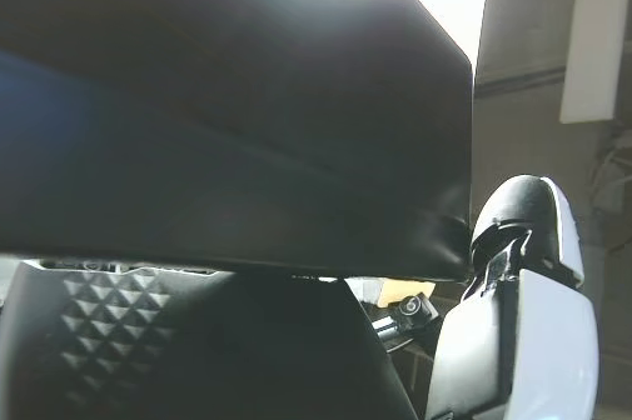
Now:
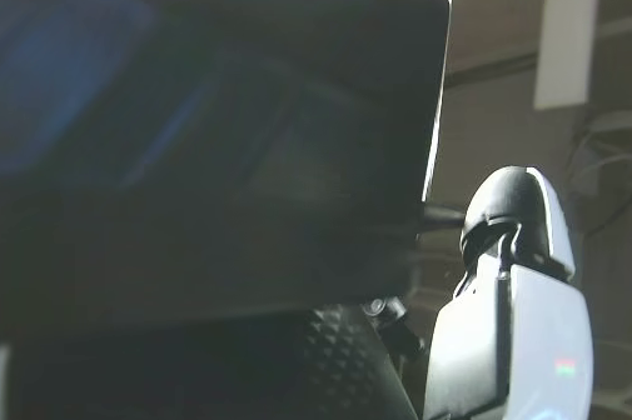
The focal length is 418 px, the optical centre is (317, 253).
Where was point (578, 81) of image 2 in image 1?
[606, 97]
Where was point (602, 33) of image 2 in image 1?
[631, 49]
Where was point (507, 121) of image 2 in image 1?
[532, 135]
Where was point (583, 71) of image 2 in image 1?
[611, 87]
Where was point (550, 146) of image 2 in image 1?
[574, 161]
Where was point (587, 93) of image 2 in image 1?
[614, 109]
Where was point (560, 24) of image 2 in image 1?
[589, 39]
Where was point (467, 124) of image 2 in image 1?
[491, 136]
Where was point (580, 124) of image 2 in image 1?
[606, 140]
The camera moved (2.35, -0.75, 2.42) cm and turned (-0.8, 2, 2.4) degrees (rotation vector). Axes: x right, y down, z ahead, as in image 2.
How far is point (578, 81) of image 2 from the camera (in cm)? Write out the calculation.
Same point in image 1: (606, 97)
Lens distortion: too large to triangulate
Depth by eye ≈ 177.4 cm
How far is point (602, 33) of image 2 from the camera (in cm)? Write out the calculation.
Same point in image 1: (631, 49)
Lens distortion: too large to triangulate
Depth by eye ≈ 189.2 cm
